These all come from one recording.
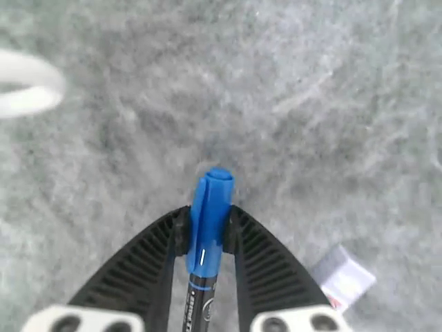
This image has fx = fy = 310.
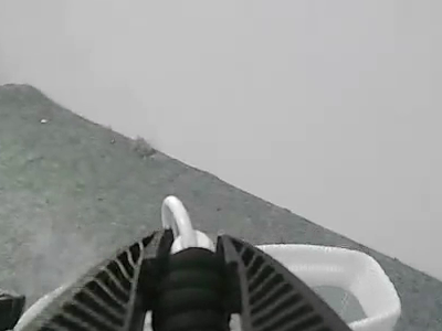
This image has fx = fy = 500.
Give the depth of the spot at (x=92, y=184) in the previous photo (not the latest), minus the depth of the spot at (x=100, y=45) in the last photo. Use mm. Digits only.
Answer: -487
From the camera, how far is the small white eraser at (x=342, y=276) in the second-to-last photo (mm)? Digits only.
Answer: 137
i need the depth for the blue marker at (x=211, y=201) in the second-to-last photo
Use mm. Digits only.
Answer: 121
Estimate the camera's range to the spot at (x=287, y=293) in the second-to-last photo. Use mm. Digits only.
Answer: 86
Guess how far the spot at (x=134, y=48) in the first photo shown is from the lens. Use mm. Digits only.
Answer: 127
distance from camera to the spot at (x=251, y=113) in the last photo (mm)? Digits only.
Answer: 564
